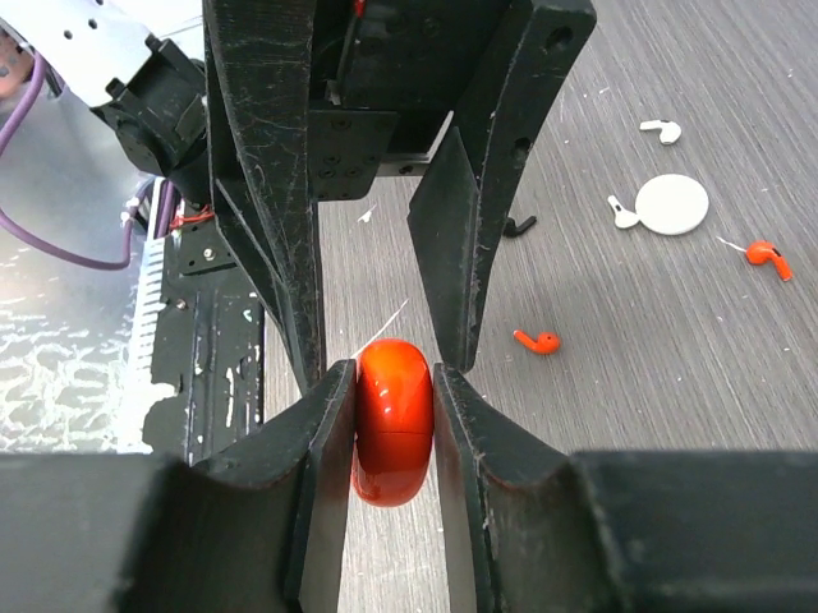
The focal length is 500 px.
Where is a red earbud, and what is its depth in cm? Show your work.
Position in the image: (541, 344)
Edges: (517, 341), (559, 344)
Size in the image = √((559 − 517)² + (344 − 341)²) = 42 px
Actual size ≈ 3.0 cm
Distance from the camera = focal length × actual size ÷ size in the image = 500 × 3.0 ÷ 42 = 35.7 cm
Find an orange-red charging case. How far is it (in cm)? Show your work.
Position in the image: (393, 428)
Edges: (390, 506), (396, 339)
Size in the image = √((396 − 390)² + (506 − 339)²) = 167 px
Actual size ≈ 4.6 cm
Distance from the camera = focal length × actual size ÷ size in the image = 500 × 4.6 ÷ 167 = 13.8 cm
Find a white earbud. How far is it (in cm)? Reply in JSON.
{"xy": [666, 129], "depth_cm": 41.1}
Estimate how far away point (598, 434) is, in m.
0.332
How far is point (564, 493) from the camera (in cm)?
3.7
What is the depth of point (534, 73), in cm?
13.5
